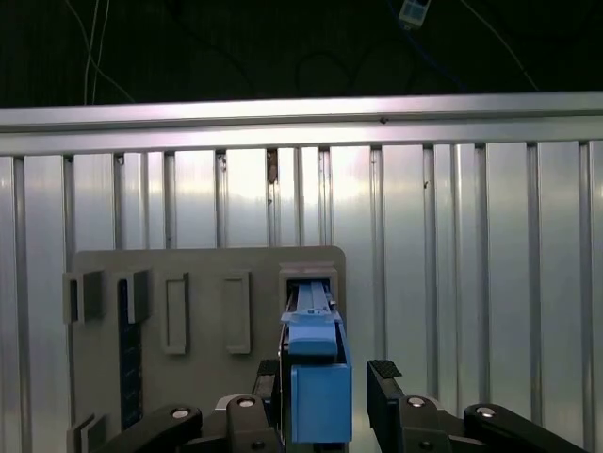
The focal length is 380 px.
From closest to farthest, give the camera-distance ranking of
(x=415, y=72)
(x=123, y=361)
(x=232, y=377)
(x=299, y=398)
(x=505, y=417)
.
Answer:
1. (x=505, y=417)
2. (x=299, y=398)
3. (x=123, y=361)
4. (x=232, y=377)
5. (x=415, y=72)

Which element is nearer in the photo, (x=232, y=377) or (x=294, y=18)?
(x=232, y=377)

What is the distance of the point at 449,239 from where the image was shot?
0.944 ft

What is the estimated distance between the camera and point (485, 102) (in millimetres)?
285

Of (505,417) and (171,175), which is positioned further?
(171,175)

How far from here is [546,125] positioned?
28.5 cm

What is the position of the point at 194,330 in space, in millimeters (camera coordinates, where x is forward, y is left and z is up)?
(281, 79, -75)

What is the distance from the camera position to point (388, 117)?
0.944ft

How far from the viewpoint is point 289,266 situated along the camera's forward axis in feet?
0.884

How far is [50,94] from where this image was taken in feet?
3.747

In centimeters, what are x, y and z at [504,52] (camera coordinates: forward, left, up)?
(109.6, -60.9, 52.8)

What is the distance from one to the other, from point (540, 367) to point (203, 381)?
0.855 feet

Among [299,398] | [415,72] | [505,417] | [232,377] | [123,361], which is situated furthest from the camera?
[415,72]

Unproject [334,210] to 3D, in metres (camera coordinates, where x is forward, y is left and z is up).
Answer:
(0.289, -0.027, 0.015)

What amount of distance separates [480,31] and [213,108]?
3.689 feet

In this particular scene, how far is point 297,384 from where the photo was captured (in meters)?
0.128

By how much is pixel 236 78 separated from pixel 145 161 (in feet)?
3.028

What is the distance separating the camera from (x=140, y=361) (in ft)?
0.922

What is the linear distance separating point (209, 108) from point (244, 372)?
203mm

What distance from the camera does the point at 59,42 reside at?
3.743 ft

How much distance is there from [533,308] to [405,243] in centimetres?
11.3

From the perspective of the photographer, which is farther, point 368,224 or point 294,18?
point 294,18

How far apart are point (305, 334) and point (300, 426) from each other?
1.25 inches
